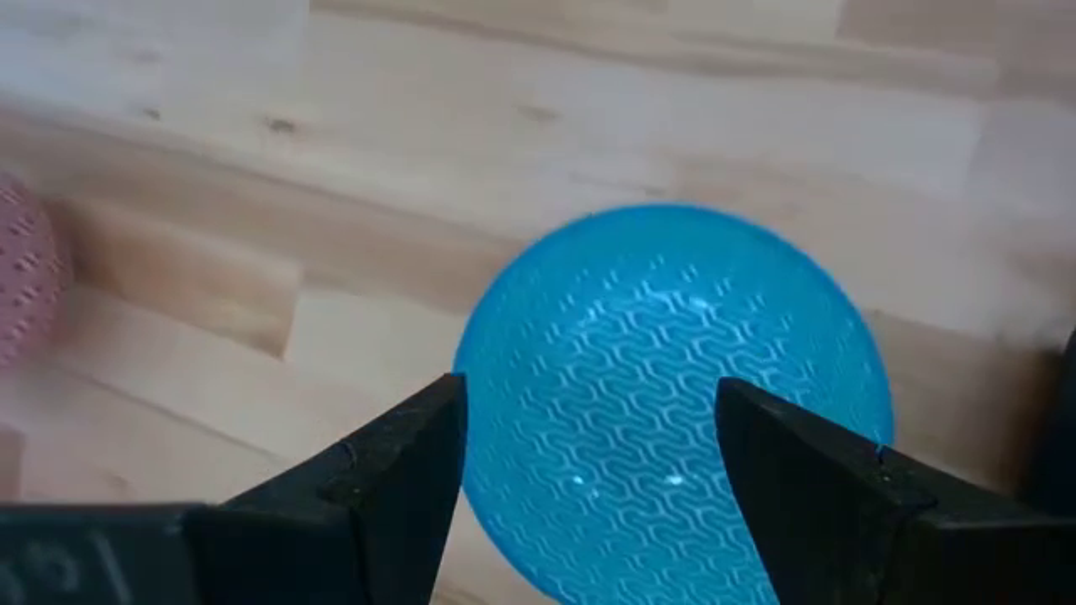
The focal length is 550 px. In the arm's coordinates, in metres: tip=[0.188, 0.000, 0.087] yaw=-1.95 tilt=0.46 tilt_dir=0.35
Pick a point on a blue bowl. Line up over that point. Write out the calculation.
Blue bowl: pixel (663, 299)
Spot straight below the gripper: (626, 369)
Gap right in the picture ≈ 0.010 m
Gap up in the picture ≈ 0.019 m
Picture right, in the arm's axes = (cos(yaw), sin(yaw)) = (cos(-1.95), sin(-1.95)) = (-0.370, -0.929)
Picture up, in the arm's axes = (-sin(yaw), cos(yaw)) = (0.929, -0.370)
Move = gap right × picture right + gap up × picture up = 0.010 × (-0.370, -0.929) + 0.019 × (0.929, -0.370) = (0.014, -0.016) m
Target = tip + move = (0.188, 0.000) + (0.014, -0.016) = (0.202, -0.016) m
Distance to move = √(0.014² + (-0.016)²) = 0.021 m
Lined up already (within 0.02 m)? 0.021 ≥ 0.02, so no
